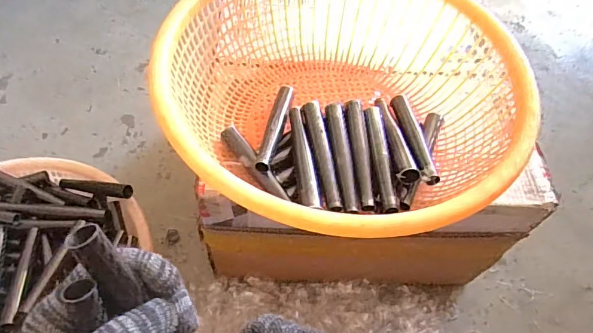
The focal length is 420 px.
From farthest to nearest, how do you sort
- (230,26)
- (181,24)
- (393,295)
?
(393,295) > (230,26) > (181,24)

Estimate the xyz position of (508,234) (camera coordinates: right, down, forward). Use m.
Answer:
(0.286, 0.093, 0.579)

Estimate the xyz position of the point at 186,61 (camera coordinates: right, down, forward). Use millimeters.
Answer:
(-130, -123, 499)

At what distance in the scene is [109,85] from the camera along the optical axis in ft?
3.123

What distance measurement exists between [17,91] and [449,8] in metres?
0.898

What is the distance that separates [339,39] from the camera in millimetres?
636

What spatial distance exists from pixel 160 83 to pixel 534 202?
1.503 feet

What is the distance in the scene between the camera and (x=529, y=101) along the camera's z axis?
44.7 cm

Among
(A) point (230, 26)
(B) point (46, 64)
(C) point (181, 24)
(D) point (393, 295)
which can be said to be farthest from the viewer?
(B) point (46, 64)

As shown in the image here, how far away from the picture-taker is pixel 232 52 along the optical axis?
1.909 feet

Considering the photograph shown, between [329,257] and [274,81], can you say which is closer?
[274,81]

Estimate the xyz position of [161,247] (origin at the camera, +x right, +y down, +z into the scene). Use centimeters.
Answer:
(-24.4, 14.7, 75.5)

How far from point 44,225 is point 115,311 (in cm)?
49.4

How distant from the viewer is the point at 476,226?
1.891ft

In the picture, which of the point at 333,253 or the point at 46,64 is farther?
the point at 46,64

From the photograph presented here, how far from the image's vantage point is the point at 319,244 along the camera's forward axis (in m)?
0.742

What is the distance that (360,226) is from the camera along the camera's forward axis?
1.142 ft

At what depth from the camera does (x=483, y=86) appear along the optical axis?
52.3cm

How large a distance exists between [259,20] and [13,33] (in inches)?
30.43

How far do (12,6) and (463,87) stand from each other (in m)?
1.107

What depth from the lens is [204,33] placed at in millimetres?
528

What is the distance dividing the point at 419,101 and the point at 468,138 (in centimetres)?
10.4

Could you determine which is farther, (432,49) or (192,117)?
(432,49)
